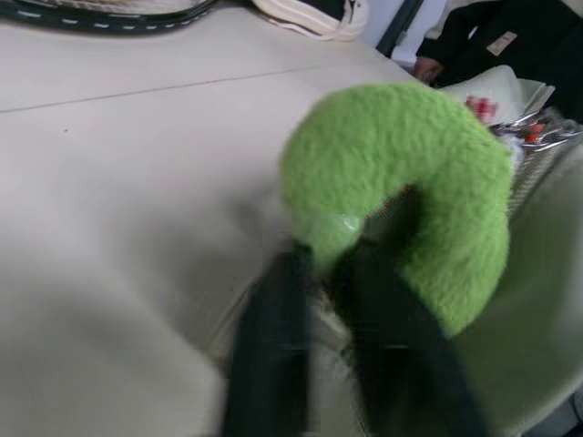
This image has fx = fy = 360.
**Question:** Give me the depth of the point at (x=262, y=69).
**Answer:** Its depth is about 429 mm.

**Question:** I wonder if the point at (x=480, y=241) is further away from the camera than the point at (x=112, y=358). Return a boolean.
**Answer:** False

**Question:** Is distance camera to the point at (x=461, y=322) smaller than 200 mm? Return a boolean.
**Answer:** True

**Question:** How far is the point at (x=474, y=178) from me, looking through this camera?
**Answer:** That's 82 mm.

